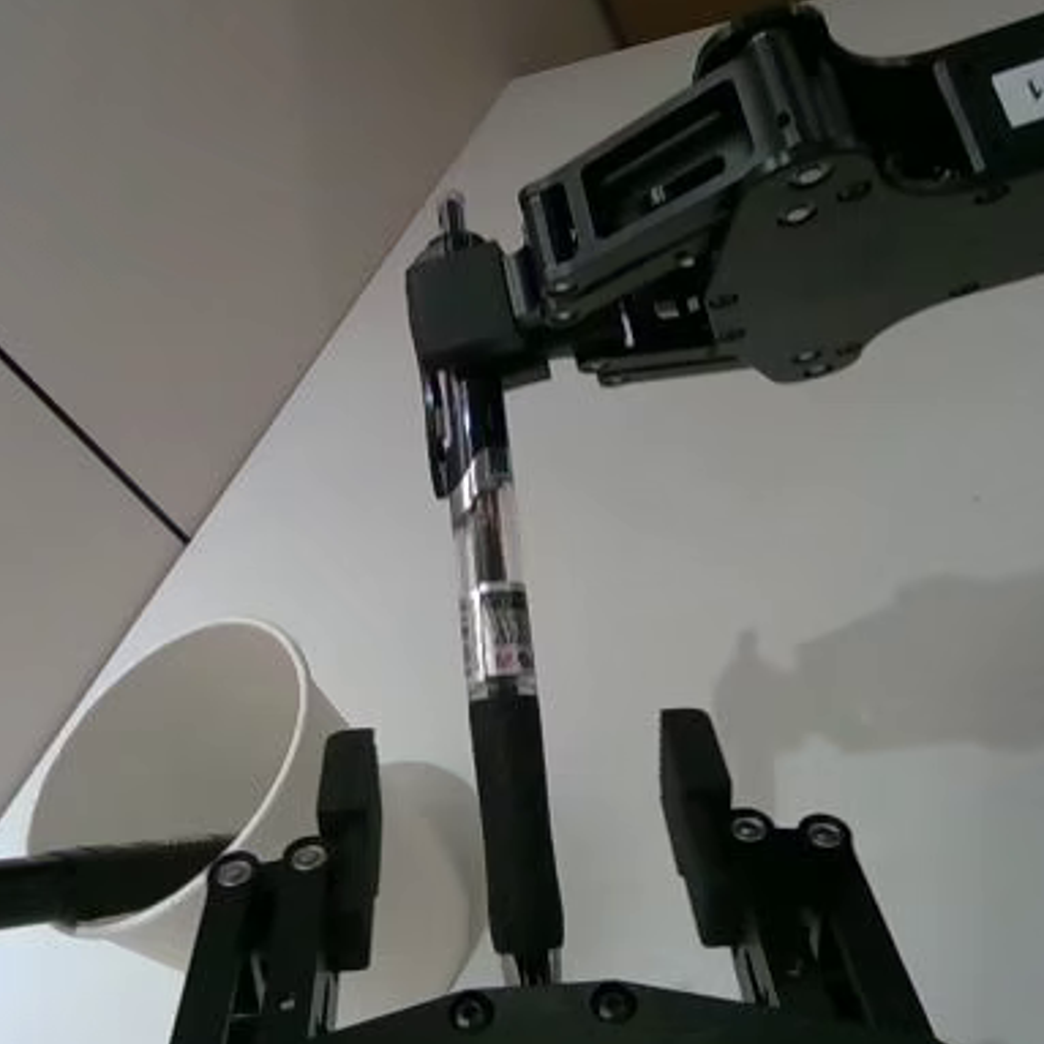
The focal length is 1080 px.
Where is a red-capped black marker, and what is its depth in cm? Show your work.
Location: (77, 884)
Endpoints: (72, 848), (81, 921)
Apparent size = √((81 - 72)² + (921 - 848)²) = 74 px
Physical size ≈ 1.7 cm
Distance from the camera = focal length × physical size / apparent size = 1080 × 1.7 / 74 = 24.8 cm
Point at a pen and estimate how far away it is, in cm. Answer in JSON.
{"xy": [481, 587], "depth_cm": 18.3}
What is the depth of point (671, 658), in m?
0.36
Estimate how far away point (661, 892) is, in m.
0.30
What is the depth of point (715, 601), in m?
0.37
